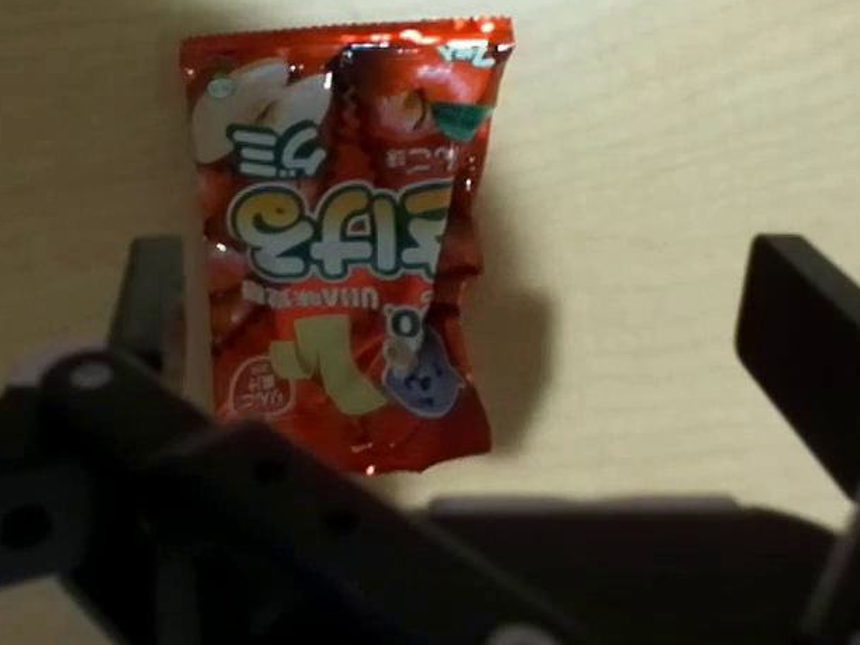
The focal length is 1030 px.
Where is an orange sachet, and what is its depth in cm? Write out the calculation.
Position in the image: (342, 245)
Edge pixels: (344, 25), (372, 475)
Span in the image = sqrt((372 - 344)^2 + (475 - 25)^2) = 451 px
Physical span ≈ 15.1 cm
Depth = focal length * physical span / span in the image = 1030 * 15.1 / 451 = 34.5 cm
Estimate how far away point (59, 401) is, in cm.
11.1
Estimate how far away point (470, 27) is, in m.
0.315
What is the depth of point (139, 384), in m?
0.114
